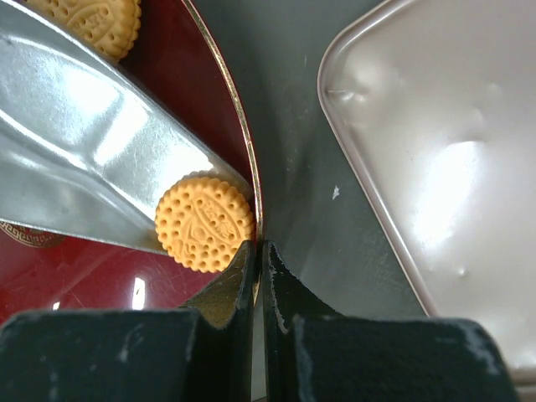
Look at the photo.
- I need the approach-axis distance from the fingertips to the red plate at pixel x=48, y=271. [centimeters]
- 1.3 cm
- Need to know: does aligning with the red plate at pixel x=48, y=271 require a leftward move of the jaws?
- yes
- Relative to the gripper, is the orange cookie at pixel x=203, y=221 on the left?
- yes
